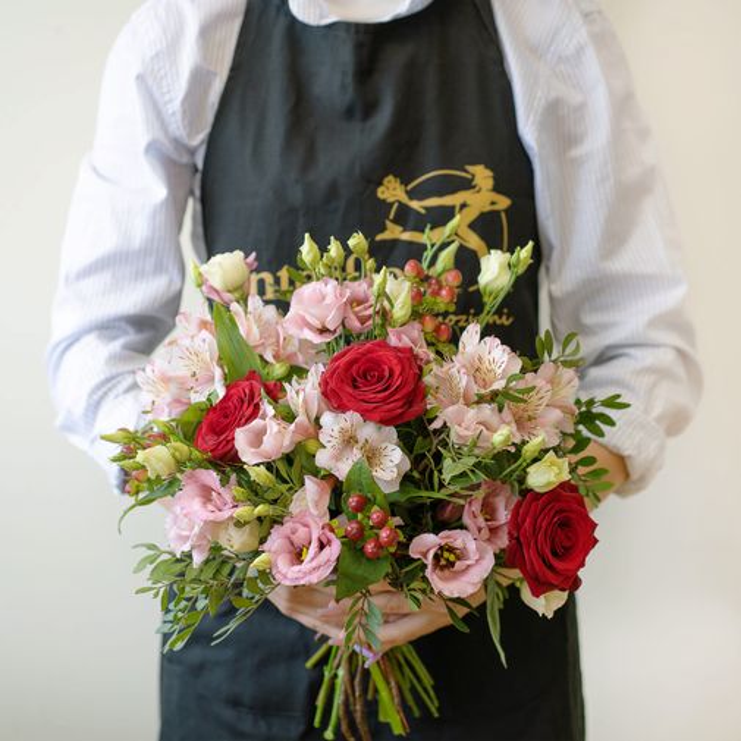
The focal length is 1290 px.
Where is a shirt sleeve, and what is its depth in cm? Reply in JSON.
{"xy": [118, 250], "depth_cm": 116.5}
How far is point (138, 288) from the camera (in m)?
1.180
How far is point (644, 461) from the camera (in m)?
1.144
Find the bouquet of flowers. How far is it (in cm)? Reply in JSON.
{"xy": [361, 458], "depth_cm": 82.5}
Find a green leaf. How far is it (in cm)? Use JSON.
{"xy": [495, 611], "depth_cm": 87.2}
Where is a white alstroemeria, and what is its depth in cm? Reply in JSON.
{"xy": [358, 446], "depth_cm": 83.5}
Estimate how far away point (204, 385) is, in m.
0.890
